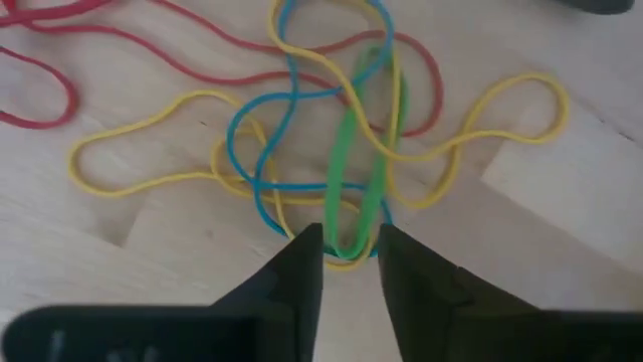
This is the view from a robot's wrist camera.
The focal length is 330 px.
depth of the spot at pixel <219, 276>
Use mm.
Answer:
Roughly 137 mm.
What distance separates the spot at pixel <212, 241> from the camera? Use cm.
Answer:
Close to 13.3 cm.
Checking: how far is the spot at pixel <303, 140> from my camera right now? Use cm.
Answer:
Around 12.5 cm.
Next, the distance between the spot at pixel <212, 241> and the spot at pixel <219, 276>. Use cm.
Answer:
My estimate is 1.6 cm.
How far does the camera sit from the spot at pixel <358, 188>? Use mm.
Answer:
It's 130 mm away.
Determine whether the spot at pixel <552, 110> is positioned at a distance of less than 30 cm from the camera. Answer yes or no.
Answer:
Yes.
